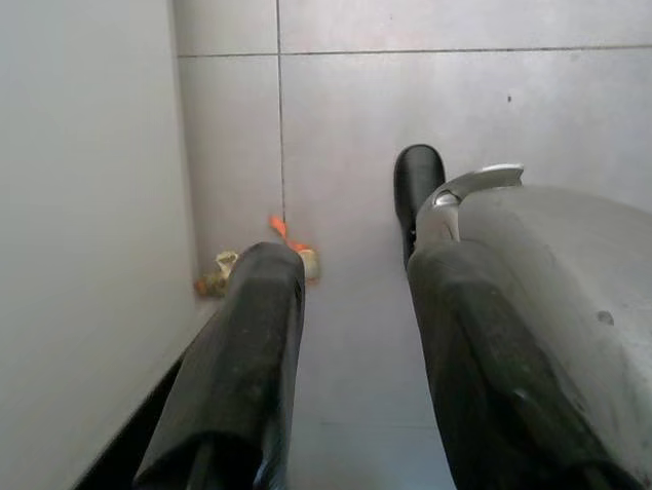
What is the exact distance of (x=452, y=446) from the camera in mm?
76

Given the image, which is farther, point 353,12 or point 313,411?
point 313,411

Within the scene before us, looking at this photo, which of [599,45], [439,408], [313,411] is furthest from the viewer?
[313,411]

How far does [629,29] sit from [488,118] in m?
0.209

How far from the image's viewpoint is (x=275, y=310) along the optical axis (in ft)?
0.224

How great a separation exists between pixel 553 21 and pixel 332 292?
48.6cm

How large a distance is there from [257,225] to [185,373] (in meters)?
0.584

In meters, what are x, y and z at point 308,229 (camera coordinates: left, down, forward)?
(0.026, -0.023, 0.633)

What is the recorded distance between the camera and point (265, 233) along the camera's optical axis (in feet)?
2.098

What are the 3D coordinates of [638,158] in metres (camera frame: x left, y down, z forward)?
(-0.436, -0.121, 0.577)

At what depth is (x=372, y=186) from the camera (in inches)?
24.16

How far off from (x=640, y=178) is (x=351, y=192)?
1.333 ft

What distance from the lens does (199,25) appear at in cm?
58.4

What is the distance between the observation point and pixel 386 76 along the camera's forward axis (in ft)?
1.908

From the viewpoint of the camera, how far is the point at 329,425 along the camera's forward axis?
70.7 cm

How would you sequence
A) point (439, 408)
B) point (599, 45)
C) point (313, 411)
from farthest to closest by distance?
point (313, 411)
point (599, 45)
point (439, 408)

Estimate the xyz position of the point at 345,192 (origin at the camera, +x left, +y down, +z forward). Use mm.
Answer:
(-29, -77, 618)

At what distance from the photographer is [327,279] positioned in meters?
0.648

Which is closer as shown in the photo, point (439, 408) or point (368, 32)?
point (439, 408)

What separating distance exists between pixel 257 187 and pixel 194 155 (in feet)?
0.341

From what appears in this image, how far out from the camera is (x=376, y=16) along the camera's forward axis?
567 millimetres

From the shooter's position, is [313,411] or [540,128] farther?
[313,411]

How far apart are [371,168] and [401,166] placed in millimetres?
44
